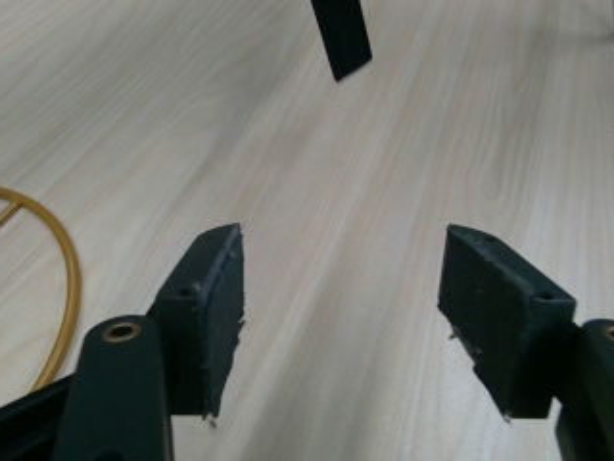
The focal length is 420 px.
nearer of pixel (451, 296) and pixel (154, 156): pixel (451, 296)
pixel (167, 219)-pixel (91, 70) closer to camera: pixel (167, 219)
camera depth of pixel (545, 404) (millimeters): 76
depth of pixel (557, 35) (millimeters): 322
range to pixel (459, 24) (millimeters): 326
